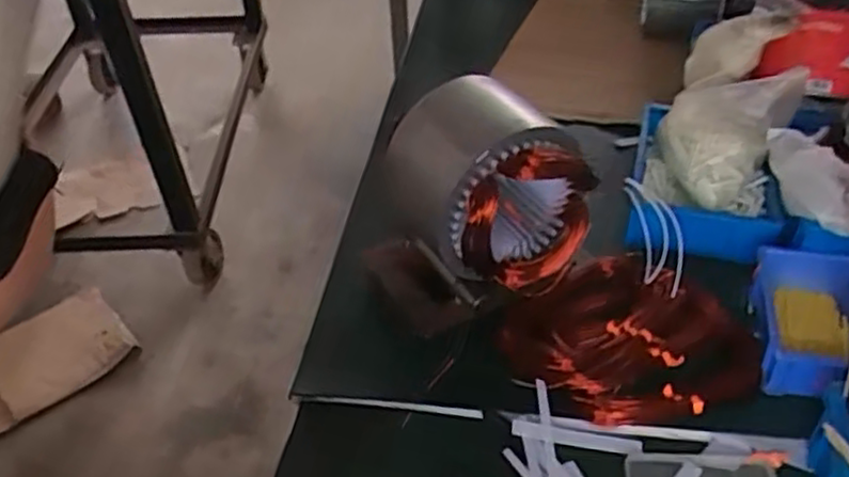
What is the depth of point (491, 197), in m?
0.614
